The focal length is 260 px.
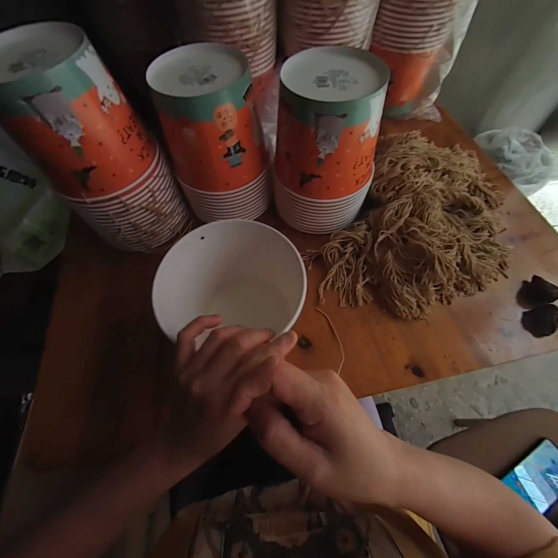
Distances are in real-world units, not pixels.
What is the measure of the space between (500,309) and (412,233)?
174 millimetres

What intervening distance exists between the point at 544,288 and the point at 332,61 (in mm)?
439

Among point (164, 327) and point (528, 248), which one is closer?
point (164, 327)

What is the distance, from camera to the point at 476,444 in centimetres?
56.4

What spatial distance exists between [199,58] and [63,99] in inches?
7.00

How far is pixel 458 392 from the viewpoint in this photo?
3.131 feet

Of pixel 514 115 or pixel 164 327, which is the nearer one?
pixel 164 327

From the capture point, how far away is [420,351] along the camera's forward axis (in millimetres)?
371

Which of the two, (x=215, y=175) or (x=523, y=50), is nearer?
(x=215, y=175)

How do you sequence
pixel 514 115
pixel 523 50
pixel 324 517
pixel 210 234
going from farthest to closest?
pixel 514 115
pixel 523 50
pixel 210 234
pixel 324 517

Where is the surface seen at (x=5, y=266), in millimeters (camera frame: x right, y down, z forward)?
(-708, -32, 675)

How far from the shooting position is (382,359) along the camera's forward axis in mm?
367

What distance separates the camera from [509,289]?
0.402 metres

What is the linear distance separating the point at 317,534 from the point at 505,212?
561 mm

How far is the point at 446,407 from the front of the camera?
94.3 cm

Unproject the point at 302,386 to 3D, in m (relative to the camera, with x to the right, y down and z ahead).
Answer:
(0.014, 0.063, 0.153)

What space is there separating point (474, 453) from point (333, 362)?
46.0 centimetres

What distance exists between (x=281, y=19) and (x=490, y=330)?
60.2 centimetres

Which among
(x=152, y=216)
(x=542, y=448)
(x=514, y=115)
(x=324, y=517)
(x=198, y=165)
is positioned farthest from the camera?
(x=514, y=115)

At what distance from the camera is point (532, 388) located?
933 millimetres

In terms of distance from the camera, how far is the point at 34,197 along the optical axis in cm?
68.3

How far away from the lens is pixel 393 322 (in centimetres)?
38.8

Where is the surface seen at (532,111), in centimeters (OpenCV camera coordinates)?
(102.7, -67.8, 105.7)
